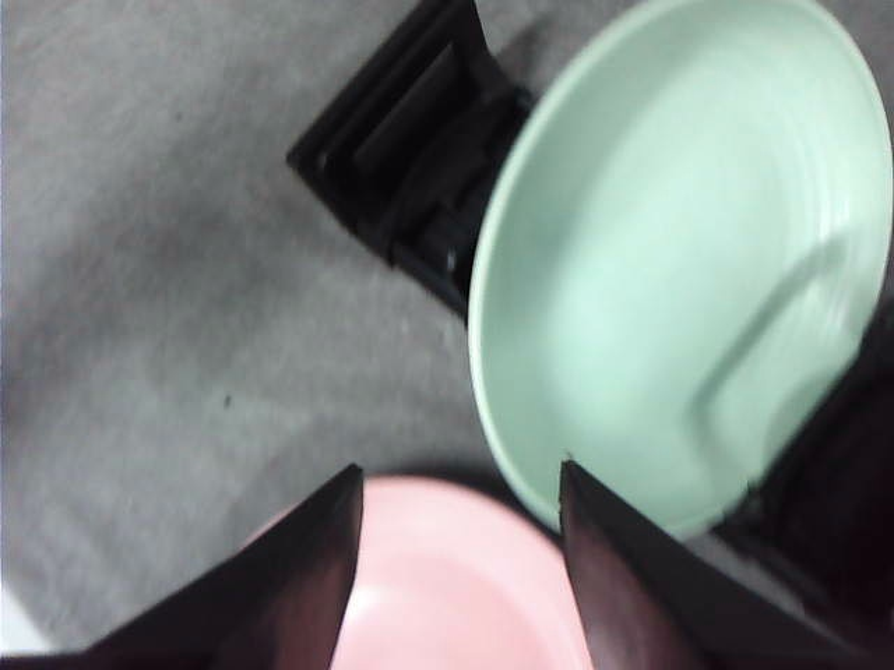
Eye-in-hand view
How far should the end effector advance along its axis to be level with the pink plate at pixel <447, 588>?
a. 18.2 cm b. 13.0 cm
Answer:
b. 13.0 cm
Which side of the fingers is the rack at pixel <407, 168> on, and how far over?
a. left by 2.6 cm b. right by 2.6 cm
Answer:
a. left by 2.6 cm
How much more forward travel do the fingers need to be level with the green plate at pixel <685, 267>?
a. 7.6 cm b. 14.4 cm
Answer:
b. 14.4 cm
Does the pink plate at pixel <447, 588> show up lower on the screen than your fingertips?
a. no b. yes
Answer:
b. yes
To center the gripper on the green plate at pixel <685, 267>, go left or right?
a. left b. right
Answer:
b. right
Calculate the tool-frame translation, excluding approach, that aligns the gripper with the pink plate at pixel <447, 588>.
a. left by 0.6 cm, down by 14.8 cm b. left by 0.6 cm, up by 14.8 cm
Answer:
a. left by 0.6 cm, down by 14.8 cm
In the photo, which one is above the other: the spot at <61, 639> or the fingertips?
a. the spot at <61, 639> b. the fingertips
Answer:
b. the fingertips
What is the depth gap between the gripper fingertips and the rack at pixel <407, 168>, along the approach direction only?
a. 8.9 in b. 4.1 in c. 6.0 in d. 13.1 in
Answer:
a. 8.9 in
